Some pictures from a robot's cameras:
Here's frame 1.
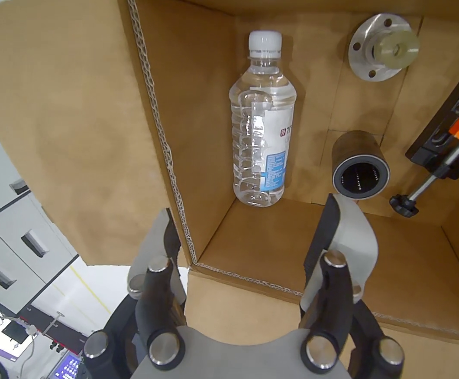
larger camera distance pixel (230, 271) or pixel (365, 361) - Pixel (230, 271).
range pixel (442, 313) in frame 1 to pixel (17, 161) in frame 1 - 40.3 cm.
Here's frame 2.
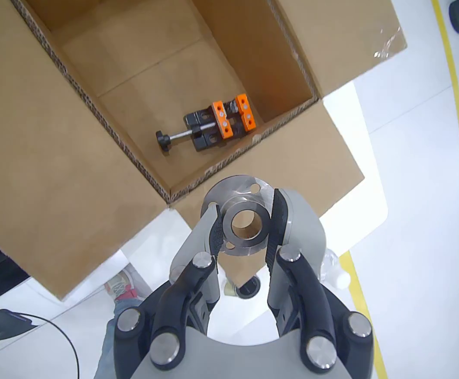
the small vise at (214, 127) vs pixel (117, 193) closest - Pixel (117, 193).
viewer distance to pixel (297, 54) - 24.4 cm.
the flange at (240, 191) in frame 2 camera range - 12.1 cm.
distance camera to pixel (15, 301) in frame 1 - 64.1 cm.
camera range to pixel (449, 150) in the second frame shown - 154.5 cm.
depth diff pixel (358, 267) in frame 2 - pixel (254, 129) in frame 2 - 95.8 cm.
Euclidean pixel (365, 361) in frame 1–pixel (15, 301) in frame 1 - 97.2 cm.
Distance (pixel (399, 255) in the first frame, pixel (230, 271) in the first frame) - 19.5 cm.
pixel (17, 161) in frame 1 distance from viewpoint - 17.4 cm.
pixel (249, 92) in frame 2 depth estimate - 38.1 cm.
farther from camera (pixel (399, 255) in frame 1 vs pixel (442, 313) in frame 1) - Pixel (399, 255) in frame 1.
